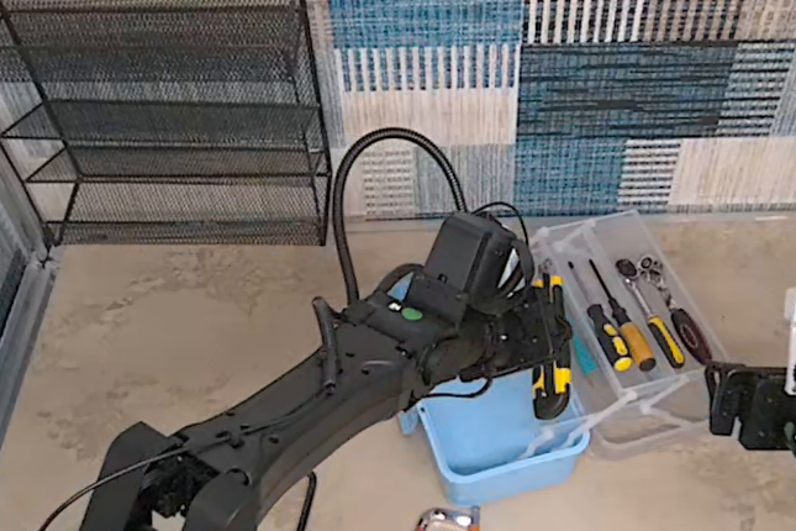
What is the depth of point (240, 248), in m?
1.22
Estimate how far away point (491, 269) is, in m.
0.74
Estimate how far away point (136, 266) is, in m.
1.21
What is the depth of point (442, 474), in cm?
91.7
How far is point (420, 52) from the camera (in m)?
1.08
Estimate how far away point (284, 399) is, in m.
0.59
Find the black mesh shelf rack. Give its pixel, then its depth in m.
(135, 106), 1.125 m
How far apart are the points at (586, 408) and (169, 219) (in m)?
0.62
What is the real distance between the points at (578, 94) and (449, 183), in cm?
37.6
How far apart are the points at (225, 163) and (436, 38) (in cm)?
32.0
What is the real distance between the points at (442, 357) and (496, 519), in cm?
33.3
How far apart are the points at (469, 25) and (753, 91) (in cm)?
36.1
